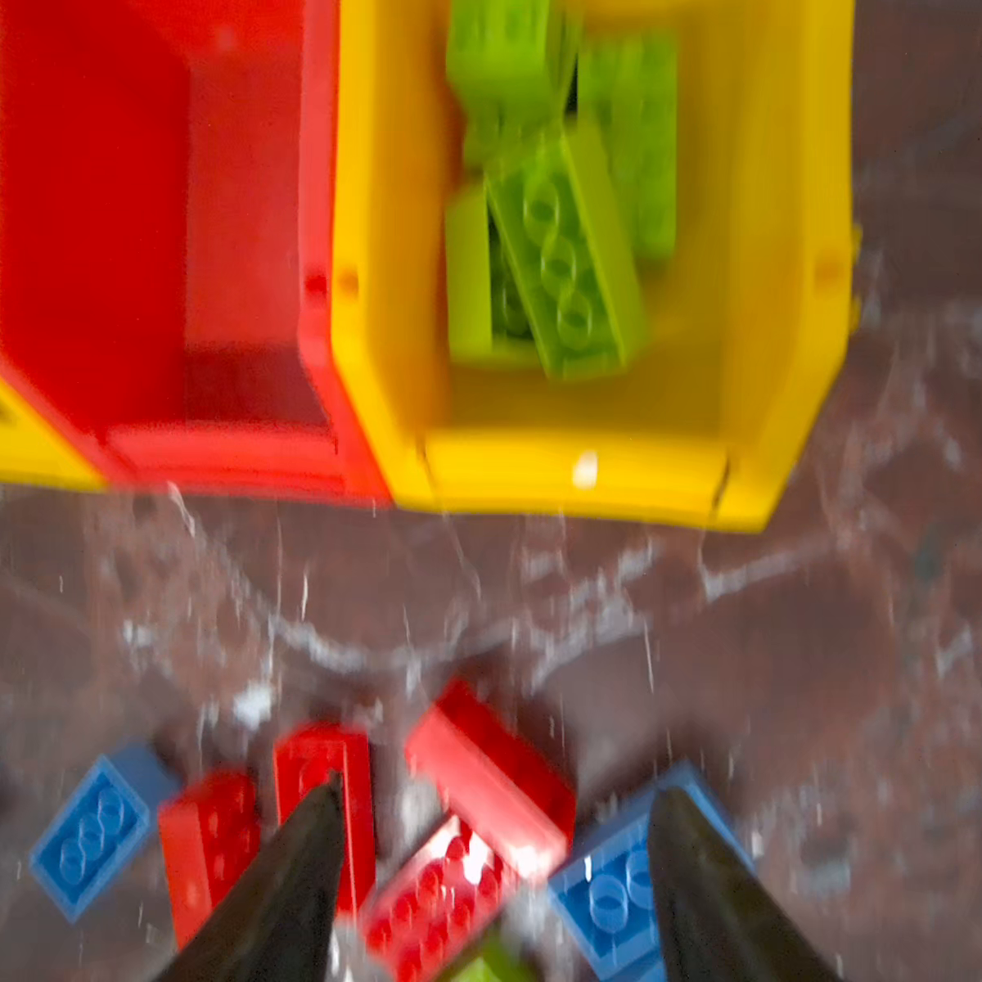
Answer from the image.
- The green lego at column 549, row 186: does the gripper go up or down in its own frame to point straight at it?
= up
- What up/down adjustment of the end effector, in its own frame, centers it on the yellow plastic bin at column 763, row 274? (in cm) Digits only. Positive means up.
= 7.1
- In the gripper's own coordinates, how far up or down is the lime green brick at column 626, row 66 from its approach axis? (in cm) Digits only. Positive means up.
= 12.3
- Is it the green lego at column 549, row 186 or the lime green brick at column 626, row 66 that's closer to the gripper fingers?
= green lego
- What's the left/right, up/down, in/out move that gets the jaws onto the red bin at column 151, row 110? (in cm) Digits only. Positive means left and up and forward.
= [13.5, 11.7, 19.3]
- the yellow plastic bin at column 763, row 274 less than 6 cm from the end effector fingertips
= nope
